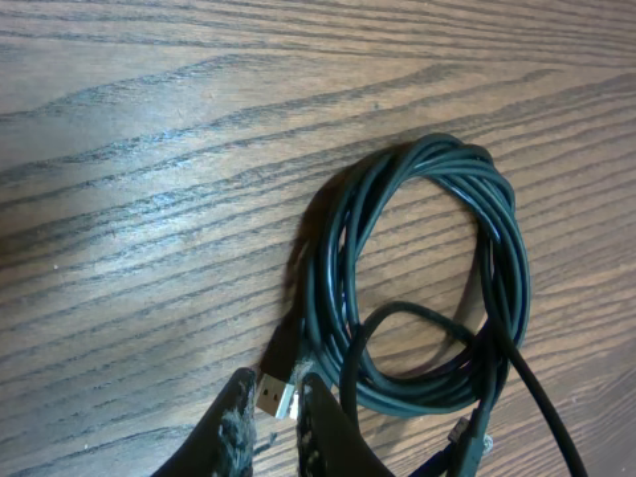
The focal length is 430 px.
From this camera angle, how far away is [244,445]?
0.074 meters

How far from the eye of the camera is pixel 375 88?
0.596ft

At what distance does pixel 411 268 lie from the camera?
0.198m

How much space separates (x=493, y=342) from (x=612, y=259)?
13.9 centimetres

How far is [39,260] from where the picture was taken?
0.121 meters

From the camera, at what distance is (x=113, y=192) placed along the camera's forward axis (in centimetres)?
13.1

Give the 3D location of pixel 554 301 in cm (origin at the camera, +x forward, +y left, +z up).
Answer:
(25.6, -13.4, -3.6)

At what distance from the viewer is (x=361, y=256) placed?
0.182 meters

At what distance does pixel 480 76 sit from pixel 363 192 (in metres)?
0.098

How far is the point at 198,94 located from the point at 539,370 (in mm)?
234

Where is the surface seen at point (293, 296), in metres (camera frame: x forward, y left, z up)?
(0.167, 0.010, -0.022)

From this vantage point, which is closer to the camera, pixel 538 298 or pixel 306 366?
pixel 306 366

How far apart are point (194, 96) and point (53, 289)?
0.076 m

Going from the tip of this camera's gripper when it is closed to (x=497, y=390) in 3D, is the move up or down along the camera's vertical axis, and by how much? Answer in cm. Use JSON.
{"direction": "down", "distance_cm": 3.3}

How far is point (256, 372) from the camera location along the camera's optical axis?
0.161 m

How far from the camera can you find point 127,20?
130 mm

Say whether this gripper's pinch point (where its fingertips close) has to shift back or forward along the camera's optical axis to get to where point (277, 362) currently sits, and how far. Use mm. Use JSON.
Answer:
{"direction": "forward", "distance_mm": 65}

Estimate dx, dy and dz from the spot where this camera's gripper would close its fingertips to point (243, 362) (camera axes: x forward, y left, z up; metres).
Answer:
(0.063, 0.019, -0.012)

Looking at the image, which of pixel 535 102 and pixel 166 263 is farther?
pixel 535 102

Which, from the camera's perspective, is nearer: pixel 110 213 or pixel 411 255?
pixel 110 213

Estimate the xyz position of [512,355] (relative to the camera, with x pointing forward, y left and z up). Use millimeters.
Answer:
(197, -85, -52)

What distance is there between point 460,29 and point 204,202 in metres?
0.147

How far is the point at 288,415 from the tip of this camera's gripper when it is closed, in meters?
0.070

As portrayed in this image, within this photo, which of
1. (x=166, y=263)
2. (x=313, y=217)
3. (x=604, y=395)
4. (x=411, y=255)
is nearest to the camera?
(x=166, y=263)

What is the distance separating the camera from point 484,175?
0.196m

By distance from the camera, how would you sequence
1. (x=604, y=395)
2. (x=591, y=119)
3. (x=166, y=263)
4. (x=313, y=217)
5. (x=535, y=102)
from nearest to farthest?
1. (x=166, y=263)
2. (x=313, y=217)
3. (x=535, y=102)
4. (x=591, y=119)
5. (x=604, y=395)

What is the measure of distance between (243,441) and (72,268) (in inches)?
3.41
